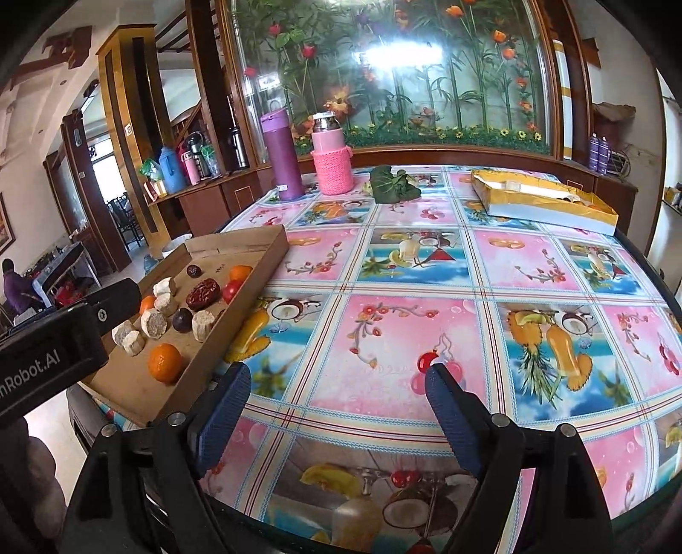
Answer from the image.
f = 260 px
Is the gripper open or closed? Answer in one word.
Open
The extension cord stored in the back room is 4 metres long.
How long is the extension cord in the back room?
4 metres
I need to know which of the pink flask seen at (332, 155) and pixel (205, 193) is farther from the camera.
Pixel (205, 193).
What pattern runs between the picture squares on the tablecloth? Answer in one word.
Stripes
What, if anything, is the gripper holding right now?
The gripper isn't holding anything.
